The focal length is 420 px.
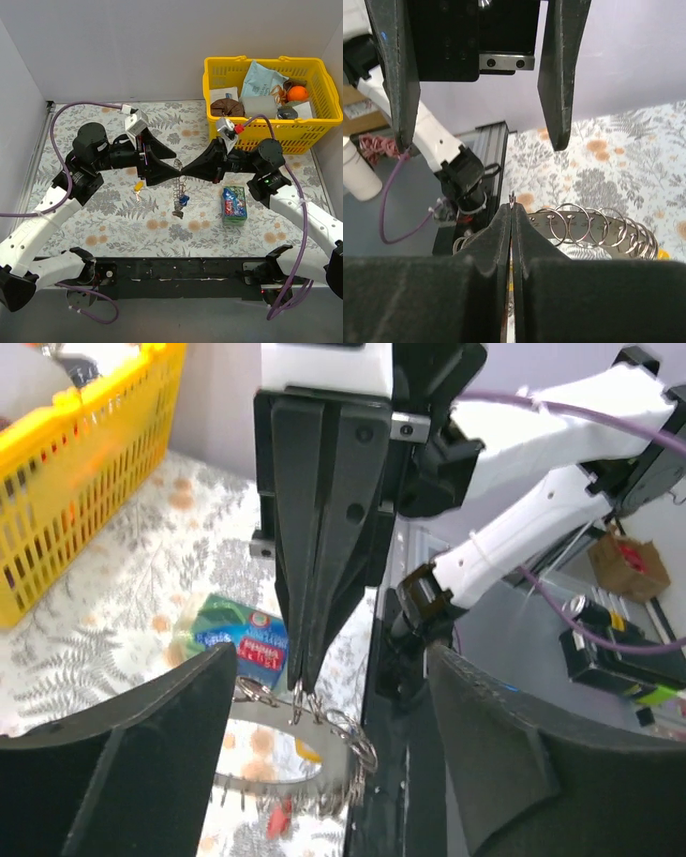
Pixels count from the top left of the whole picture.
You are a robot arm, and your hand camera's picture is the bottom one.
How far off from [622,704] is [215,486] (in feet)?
2.65

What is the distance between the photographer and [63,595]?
0.51m

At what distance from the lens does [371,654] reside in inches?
24.16

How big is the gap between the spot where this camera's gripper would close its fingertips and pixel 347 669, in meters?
0.44

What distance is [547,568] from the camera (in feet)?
2.61

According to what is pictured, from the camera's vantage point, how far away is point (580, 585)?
0.92m

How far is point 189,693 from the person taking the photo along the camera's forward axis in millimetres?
104

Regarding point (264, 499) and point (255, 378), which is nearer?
point (264, 499)

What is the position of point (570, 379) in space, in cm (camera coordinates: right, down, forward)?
(33.2, -31.5, 58.3)

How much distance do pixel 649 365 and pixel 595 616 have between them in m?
0.50

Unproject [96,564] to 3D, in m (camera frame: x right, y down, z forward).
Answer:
(-0.314, -0.053, 0.552)

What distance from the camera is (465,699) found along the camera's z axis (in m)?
0.11

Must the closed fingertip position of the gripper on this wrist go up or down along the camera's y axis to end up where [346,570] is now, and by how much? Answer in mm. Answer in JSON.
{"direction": "up", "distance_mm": 34}

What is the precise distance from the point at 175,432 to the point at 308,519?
0.68 metres

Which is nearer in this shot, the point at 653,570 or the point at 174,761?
the point at 174,761

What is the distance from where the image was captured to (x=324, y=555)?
184 mm

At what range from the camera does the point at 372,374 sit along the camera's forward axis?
183 millimetres

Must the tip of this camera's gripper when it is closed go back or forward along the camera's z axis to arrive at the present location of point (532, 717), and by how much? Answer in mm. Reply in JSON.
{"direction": "back", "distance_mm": 68}

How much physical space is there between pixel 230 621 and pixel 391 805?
287 mm

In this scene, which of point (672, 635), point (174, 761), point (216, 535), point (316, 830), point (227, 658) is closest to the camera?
point (174, 761)

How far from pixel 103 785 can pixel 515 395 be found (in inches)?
14.79

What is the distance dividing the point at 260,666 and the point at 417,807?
0.25m

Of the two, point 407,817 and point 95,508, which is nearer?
point 407,817

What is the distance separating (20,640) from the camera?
46.2 cm

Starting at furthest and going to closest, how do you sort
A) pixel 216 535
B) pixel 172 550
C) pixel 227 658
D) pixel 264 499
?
1. pixel 216 535
2. pixel 172 550
3. pixel 264 499
4. pixel 227 658

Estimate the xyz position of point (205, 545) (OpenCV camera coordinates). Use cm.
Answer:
(-19.4, -8.7, 63.1)

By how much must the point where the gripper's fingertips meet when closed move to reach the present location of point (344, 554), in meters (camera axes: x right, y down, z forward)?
(0.006, -0.040, 0.035)
